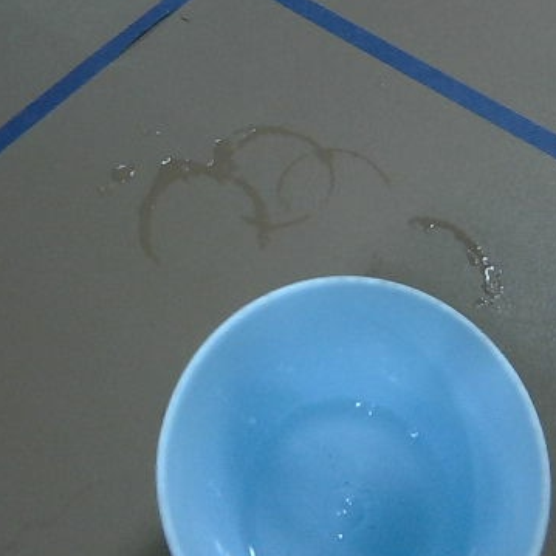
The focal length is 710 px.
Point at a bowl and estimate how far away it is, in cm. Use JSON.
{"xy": [352, 439], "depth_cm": 21.8}
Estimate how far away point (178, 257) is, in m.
0.26
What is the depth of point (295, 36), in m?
0.31
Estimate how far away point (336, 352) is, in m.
0.19
